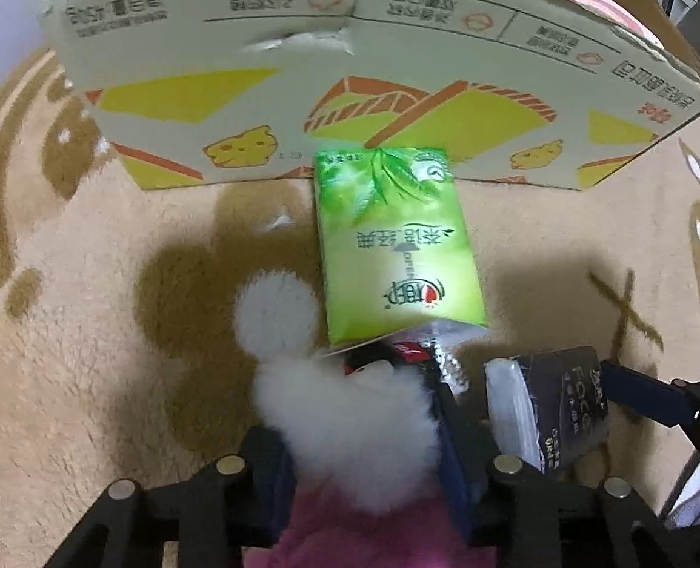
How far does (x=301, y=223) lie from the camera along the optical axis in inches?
5.92

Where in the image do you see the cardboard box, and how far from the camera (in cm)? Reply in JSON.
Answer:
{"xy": [373, 54], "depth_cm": 8.8}

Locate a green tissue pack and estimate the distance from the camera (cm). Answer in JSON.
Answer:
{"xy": [397, 254], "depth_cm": 11.9}

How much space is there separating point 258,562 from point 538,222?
0.190 metres

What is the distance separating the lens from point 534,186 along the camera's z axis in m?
0.180

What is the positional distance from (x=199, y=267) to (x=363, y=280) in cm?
6.5

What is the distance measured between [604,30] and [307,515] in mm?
166

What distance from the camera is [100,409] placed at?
11.1 cm

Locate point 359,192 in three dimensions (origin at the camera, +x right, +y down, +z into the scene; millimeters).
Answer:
(3, -32, 127)

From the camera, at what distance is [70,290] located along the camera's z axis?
0.396 feet

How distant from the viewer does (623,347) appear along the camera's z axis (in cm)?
16.3

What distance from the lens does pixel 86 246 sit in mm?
129

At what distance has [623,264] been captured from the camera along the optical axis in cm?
17.8

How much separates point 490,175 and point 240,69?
0.126 m

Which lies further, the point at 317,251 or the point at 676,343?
the point at 676,343

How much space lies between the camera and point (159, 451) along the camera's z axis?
11.3 centimetres

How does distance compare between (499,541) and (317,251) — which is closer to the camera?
(499,541)

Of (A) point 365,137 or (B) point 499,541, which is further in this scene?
(A) point 365,137

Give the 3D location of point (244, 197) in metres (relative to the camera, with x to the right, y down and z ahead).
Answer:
(-0.044, -0.036, 0.149)
